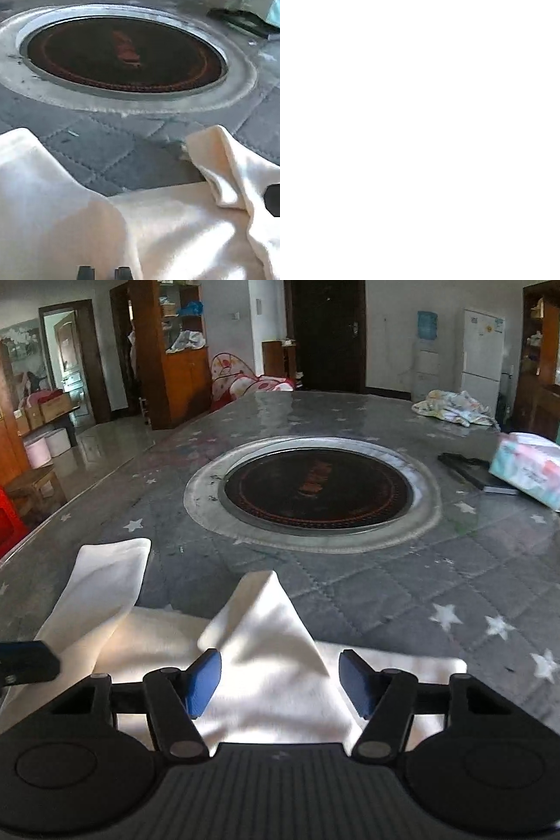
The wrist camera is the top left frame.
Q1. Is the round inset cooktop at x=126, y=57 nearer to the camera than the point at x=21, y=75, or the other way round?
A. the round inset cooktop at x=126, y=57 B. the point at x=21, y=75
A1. B. the point at x=21, y=75

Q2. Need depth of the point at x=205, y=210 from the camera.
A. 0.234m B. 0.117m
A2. A. 0.234m

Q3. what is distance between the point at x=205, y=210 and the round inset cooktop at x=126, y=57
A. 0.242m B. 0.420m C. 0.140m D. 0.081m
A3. A. 0.242m

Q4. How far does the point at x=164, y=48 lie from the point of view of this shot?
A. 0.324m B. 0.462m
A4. B. 0.462m

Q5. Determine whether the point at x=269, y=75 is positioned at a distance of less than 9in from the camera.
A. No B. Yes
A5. A. No

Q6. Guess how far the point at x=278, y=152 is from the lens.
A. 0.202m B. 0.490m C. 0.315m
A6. C. 0.315m

